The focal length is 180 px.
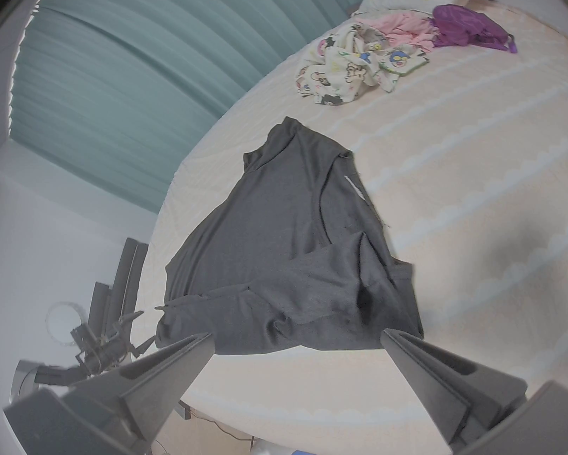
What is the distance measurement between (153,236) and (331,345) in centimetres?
112.7

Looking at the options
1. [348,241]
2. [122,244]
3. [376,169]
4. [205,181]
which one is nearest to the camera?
[348,241]

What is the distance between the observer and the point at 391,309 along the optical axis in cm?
12.9

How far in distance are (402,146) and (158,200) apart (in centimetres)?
267.3

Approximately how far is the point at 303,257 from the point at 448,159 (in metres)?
0.200

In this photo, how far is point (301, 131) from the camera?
1.022 ft

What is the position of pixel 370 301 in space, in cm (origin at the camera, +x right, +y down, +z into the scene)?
(7.8, 6.5, 14.5)

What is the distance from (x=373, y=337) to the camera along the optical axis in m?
0.127

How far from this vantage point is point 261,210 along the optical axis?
1.042 feet

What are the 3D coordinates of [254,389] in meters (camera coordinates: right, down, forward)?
(-0.041, 0.208, 0.183)

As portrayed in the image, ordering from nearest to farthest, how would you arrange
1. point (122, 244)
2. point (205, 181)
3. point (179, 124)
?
point (205, 181)
point (179, 124)
point (122, 244)

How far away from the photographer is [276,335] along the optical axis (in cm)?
19.7

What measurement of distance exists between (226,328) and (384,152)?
339mm

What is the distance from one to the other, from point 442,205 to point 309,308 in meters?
0.170

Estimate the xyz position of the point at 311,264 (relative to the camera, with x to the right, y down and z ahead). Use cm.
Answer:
(3.1, 4.0, 19.7)

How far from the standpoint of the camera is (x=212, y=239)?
39.4 cm

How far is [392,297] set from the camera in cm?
13.2

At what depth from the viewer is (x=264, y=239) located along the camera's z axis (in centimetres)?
28.2

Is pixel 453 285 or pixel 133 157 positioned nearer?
pixel 453 285

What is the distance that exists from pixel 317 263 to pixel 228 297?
17.2 cm

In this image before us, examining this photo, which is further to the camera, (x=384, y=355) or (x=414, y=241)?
(x=414, y=241)

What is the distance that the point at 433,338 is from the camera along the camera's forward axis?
104 millimetres

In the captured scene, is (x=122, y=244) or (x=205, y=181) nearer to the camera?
(x=205, y=181)
